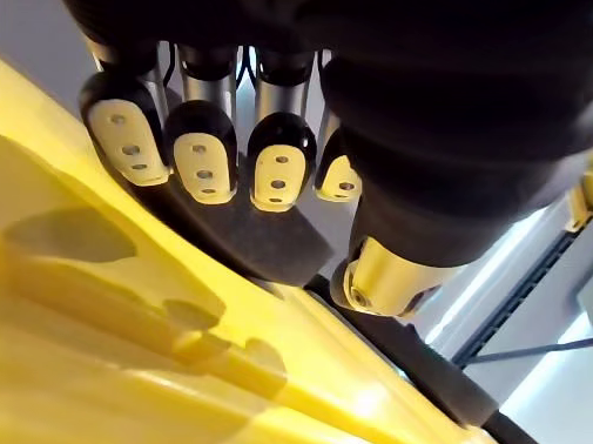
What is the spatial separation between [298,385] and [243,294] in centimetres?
6.1

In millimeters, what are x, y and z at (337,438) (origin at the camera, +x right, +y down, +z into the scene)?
(13, 67, 112)

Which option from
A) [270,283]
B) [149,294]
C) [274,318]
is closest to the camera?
[149,294]

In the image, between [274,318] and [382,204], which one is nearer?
[382,204]

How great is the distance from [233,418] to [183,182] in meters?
0.069

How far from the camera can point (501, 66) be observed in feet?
0.156

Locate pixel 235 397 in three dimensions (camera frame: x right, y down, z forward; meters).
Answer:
(-0.015, 0.043, 0.088)

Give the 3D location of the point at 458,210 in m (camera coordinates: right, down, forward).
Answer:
(0.029, -0.002, 0.065)

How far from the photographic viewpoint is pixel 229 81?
12.1 cm

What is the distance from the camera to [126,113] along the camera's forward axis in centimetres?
8.9

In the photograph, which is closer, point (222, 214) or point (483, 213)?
point (483, 213)

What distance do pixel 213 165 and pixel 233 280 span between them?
0.251ft

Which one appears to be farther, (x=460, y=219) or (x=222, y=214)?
(x=222, y=214)

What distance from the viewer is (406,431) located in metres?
0.150

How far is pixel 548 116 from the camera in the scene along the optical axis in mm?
52

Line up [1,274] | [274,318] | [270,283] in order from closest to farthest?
[1,274]
[274,318]
[270,283]

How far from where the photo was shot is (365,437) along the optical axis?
126mm

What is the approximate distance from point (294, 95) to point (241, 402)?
0.088 metres

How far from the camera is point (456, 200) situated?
64mm

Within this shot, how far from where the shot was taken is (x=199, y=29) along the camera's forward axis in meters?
0.075

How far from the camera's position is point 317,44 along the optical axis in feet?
0.208

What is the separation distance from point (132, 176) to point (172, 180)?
0.198 ft

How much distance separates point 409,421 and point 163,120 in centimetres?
16.0
